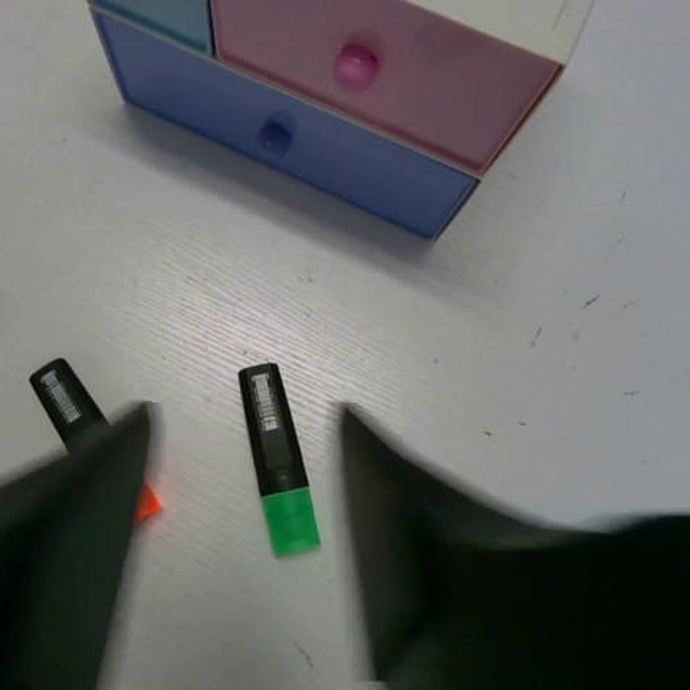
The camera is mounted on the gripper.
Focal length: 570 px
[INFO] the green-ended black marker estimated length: 10.5 centimetres
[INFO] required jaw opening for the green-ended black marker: 2.6 centimetres
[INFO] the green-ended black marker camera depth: 30.4 centimetres
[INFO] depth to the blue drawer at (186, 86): 32.9 centimetres
